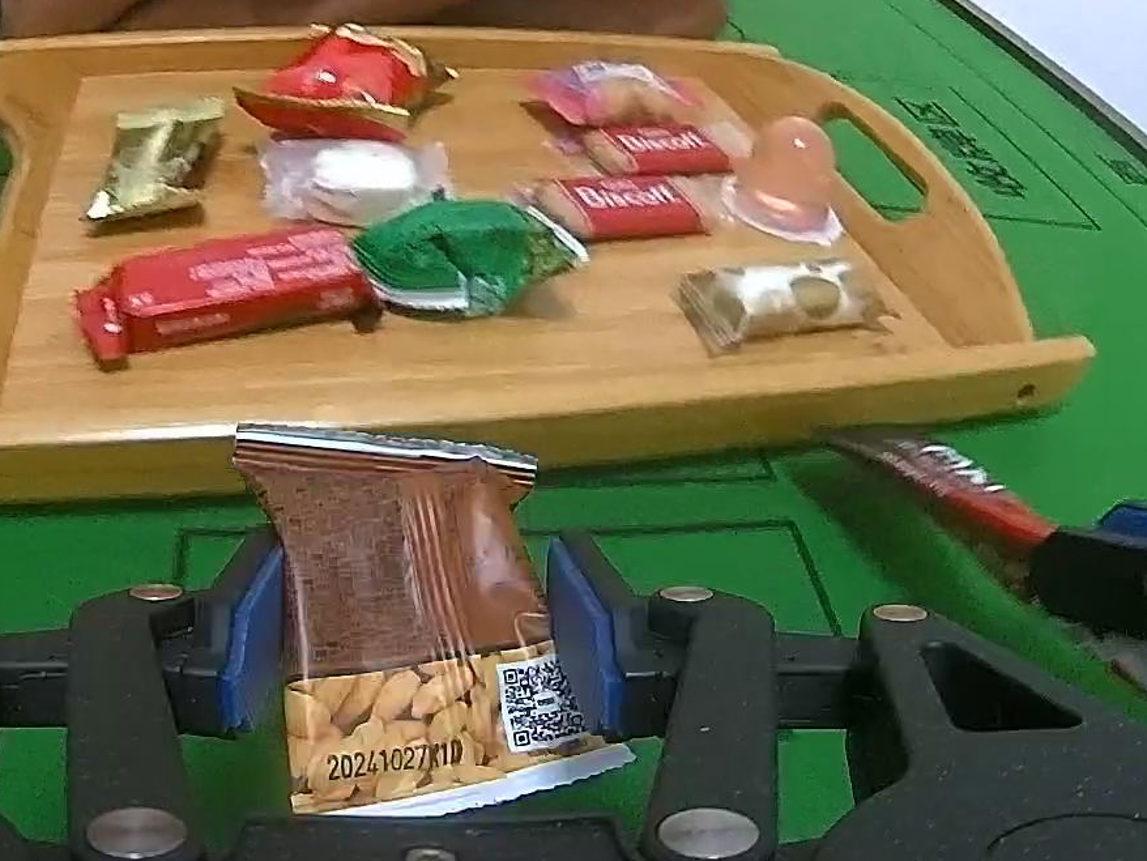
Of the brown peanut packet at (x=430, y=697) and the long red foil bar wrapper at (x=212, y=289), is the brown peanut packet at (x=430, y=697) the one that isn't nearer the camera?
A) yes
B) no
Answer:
B
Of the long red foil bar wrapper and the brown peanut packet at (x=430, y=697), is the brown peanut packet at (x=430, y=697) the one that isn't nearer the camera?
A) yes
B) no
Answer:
B
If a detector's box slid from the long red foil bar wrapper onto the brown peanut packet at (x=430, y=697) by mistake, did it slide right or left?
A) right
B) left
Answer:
A
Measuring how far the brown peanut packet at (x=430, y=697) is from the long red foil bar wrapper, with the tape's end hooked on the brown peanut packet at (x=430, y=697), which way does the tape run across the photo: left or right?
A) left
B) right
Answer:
A
